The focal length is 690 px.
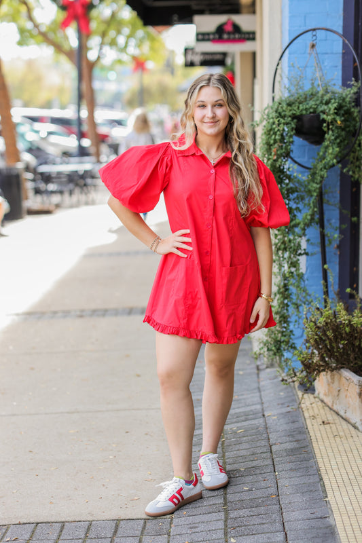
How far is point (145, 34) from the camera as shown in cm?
2442

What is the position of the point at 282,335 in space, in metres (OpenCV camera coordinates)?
(0.66, 0.42, 4.50)

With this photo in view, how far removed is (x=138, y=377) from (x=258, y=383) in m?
0.89

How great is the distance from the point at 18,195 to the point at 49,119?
2360cm

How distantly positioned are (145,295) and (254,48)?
325 cm

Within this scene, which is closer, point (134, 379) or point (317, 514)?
point (317, 514)

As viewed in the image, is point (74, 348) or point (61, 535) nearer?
point (61, 535)

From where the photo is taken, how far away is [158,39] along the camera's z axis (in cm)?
2447

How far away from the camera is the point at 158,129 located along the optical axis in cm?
4612

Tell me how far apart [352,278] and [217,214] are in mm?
1858

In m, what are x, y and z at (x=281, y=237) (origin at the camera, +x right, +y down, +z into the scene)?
(0.63, -0.21, 4.30)

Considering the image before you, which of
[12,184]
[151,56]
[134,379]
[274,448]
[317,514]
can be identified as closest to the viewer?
[317,514]

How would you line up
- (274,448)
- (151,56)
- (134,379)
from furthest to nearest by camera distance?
(151,56)
(134,379)
(274,448)

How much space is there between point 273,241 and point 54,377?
1896mm

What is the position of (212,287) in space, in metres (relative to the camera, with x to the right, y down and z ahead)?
(0.14, 0.07, 3.07)

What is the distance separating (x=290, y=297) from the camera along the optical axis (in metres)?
4.40

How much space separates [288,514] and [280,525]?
0.26 ft

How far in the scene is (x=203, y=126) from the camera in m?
3.04

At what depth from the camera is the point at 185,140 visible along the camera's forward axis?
3.12 m

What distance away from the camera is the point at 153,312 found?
3141mm

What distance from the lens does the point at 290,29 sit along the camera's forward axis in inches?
170

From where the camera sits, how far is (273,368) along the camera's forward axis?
4922 mm
